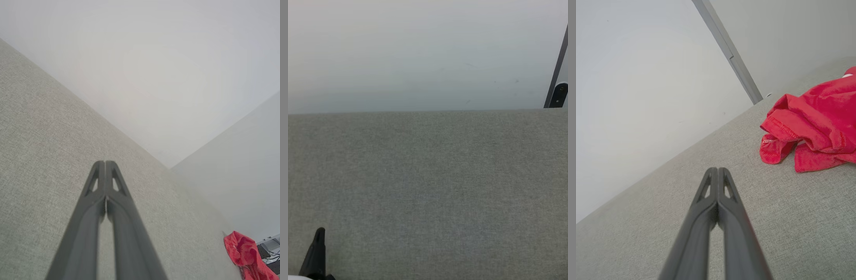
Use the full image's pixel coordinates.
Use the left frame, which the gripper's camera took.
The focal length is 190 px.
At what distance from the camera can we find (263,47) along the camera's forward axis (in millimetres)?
633

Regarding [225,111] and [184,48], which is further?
[225,111]

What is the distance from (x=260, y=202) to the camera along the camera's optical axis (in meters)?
1.116

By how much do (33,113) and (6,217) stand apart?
0.155 meters

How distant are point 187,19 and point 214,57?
14.7cm

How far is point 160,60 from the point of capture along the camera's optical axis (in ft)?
2.012

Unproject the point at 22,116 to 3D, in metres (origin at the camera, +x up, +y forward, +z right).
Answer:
(0.033, 0.242, -0.161)

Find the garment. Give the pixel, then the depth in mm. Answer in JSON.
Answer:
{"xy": [247, 259], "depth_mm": 482}

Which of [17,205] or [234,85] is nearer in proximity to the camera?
[17,205]

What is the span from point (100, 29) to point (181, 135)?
479 millimetres

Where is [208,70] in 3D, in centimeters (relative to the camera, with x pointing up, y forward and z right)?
(22.6, 65.5, 22.1)

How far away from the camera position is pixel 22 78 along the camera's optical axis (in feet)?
0.988

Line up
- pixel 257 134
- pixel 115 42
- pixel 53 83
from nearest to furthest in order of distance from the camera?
pixel 53 83 < pixel 115 42 < pixel 257 134

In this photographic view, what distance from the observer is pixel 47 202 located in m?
0.197

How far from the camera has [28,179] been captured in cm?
19.4

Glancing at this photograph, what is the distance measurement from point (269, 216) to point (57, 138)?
1328mm

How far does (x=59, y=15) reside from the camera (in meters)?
0.500

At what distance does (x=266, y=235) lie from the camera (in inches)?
51.54
